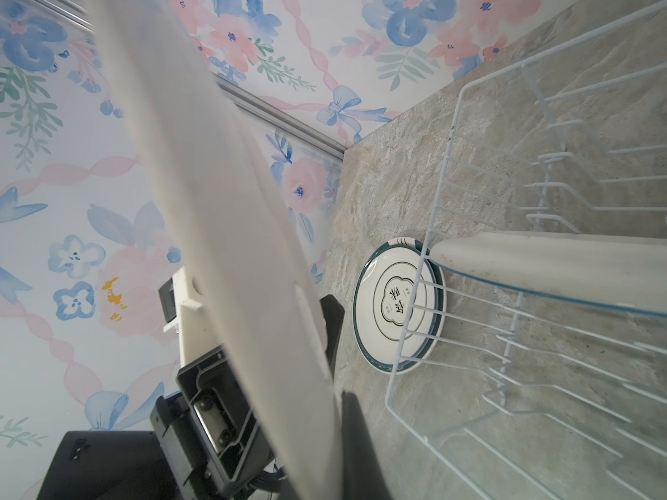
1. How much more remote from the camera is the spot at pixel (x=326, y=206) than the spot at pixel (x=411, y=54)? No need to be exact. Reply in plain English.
Depth difference is 31 centimeters.
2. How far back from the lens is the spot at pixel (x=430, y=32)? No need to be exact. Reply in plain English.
The camera is 43 centimeters from the spot at pixel (x=430, y=32).
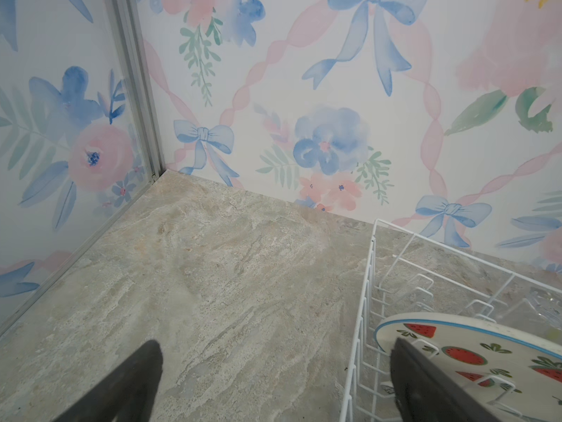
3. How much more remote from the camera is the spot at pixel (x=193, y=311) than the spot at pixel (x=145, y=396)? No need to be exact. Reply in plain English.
Depth difference is 27 centimeters.
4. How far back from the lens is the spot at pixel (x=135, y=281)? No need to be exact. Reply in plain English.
The camera is 36 centimeters from the spot at pixel (x=135, y=281).
